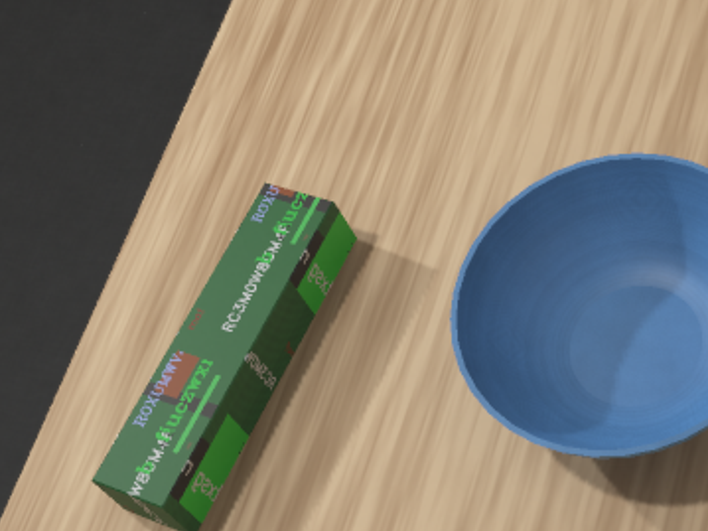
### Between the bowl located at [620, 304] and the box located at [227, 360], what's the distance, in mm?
approximately 197 mm

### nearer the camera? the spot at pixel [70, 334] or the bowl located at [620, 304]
the bowl located at [620, 304]

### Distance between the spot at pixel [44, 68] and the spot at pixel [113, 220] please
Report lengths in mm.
approximately 302 mm

